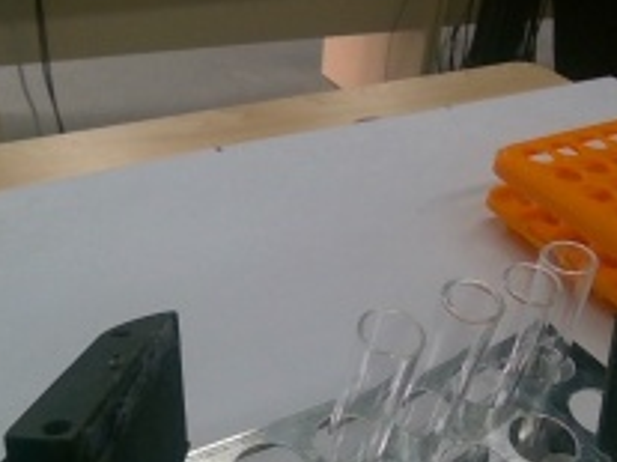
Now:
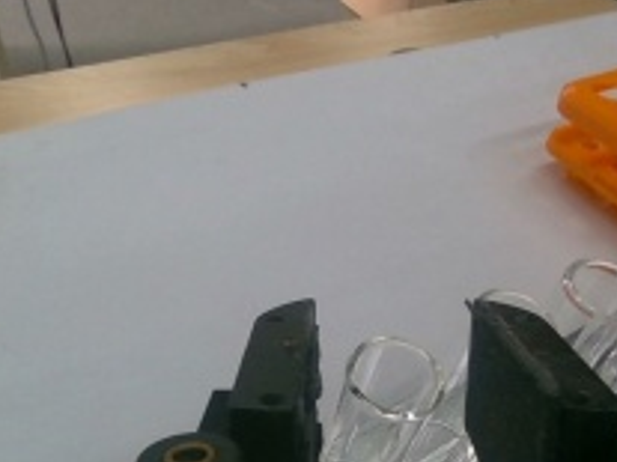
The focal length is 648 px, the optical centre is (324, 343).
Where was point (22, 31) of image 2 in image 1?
[17, 99]
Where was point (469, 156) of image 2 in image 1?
[419, 212]
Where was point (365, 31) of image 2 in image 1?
[331, 102]
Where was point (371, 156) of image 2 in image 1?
[331, 211]
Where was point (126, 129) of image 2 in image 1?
[111, 187]
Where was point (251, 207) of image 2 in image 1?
[221, 255]
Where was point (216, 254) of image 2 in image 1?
[188, 296]
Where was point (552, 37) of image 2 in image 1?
[499, 108]
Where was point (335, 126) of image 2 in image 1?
[300, 185]
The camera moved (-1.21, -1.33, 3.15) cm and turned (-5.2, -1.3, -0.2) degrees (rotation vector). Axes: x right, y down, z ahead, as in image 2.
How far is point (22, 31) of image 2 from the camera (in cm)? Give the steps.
Match in image 1: (17, 99)
Lens distortion: small
With the camera's turn undone = (17, 99) rotated by (5.2, 1.3, 0.2) degrees = (24, 31)
Shift in x = 24 - 22 = 2 px, too small to triangulate
Depth by eye ≈ 140.3 cm
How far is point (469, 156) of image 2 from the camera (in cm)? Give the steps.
Match in image 1: (419, 212)
Lens distortion: small
With the camera's turn undone = (419, 212) rotated by (5.2, 1.3, 0.2) degrees = (437, 149)
Shift in x = 437 - 469 = -32 px
Pixels from centre = 437 - 324 = 113 px
Depth = (focal length × move right - pixels from centre × move ahead) / shift = (648 × (-1.21) - 113 × 3.15) / (-32) = (-784.08 - 355.95) / (-32) = -1140.03 / (-32) = 35.6 cm
